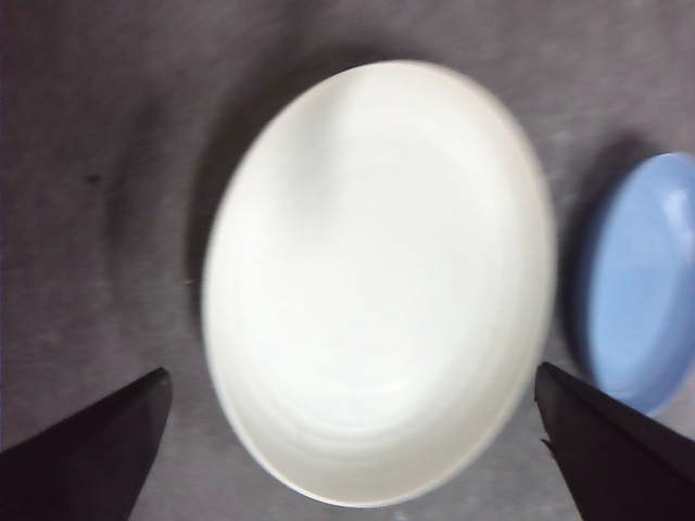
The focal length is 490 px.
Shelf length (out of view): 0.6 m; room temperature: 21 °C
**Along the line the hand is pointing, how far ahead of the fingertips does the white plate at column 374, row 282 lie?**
0.120 m

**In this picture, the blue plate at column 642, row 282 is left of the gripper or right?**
right

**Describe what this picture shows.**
A white oval dish sits on a dark grey-brown surface between two dark gripper fingers, with a blue dish partly in view on the right.

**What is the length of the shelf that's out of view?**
0.6 m

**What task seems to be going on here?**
The gripper seems to be lining up over a dish, perhaps to pick it up.

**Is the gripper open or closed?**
The gripper is open, with its two fingers spread wide apart.

